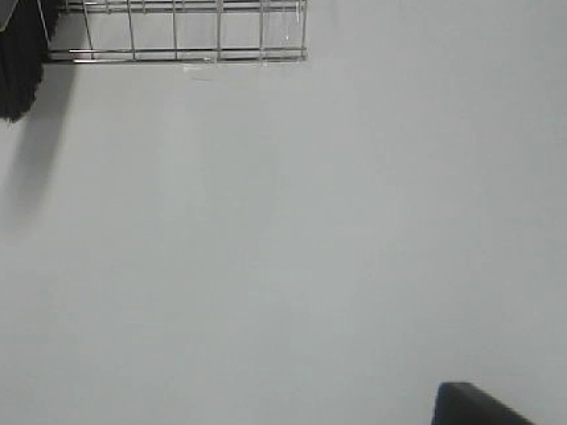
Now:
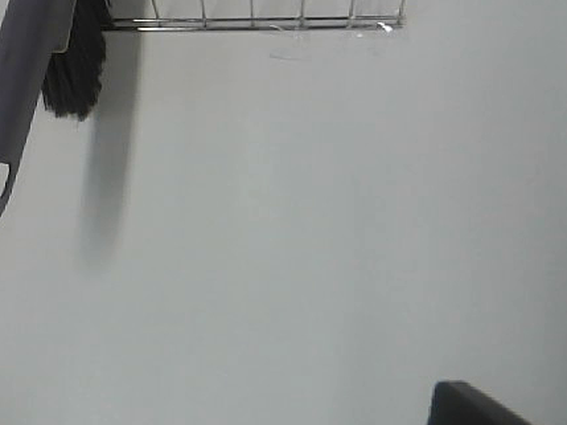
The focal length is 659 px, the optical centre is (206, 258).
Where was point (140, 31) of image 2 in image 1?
[76, 63]
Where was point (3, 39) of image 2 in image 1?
out of view
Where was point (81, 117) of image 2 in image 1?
[13, 119]
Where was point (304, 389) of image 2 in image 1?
[233, 324]
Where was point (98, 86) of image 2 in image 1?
[32, 98]
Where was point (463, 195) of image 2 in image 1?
[373, 164]
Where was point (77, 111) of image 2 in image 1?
[9, 114]
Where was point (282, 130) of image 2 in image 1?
[204, 125]
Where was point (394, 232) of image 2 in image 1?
[313, 193]
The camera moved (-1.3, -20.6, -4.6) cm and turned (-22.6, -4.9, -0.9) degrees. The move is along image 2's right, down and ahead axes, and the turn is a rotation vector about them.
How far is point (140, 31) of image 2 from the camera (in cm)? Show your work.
In image 1: (76, 63)
Lens distortion: small
With the camera's turn undone = (76, 63) rotated by (22.6, 4.9, 0.9) degrees = (117, -273)
Shift in y = -273 − 31 = -304 px
Pixels from centre = -273 − 258 = -531 px
Depth = (focal length × move down − pixels from centre × move ahead) / shift = (659 × (-20.6) − (-531) × (-4.6)) / (-304) = (-13575.4 − 2442.6) / (-304) = -16018 / (-304) = 52.7 cm
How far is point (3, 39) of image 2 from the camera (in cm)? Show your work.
In image 1: out of view, so can't triangulate
Depth by eye ≈ 38.8 cm
